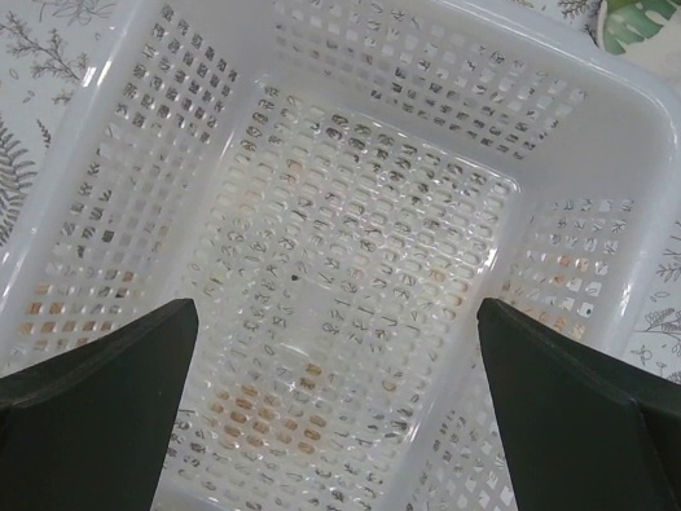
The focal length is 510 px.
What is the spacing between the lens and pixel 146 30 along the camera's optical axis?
232 millimetres

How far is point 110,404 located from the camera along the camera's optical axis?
9.6cm

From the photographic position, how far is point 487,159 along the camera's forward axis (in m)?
0.31

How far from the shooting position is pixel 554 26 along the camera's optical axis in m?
0.22

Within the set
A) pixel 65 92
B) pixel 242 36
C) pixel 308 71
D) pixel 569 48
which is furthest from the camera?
pixel 65 92

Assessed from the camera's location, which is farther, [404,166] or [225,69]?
[404,166]

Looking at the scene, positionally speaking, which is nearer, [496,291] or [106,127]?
[106,127]

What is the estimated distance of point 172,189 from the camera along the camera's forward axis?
30.2 centimetres

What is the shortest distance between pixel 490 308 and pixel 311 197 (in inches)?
7.86

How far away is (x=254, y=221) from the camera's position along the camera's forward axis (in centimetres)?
32.7

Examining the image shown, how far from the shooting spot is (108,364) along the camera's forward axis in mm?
95

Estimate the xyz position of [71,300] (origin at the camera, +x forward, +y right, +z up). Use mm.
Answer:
(260, -138, -23)

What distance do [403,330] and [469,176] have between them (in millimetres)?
106

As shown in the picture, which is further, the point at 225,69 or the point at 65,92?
the point at 65,92

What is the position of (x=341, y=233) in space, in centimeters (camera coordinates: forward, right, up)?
(32.5, 0.0, 1.4)

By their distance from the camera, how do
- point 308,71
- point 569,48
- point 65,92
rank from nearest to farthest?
point 569,48, point 308,71, point 65,92

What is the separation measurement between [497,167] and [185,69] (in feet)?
0.62

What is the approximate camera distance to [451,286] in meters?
0.32

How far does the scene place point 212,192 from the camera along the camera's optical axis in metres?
0.33

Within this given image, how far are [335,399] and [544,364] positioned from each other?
0.23m

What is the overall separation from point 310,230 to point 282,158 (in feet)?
0.17

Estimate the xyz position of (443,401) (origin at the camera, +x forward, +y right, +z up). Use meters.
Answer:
(0.320, 0.065, -0.092)

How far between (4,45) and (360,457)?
1.176 ft
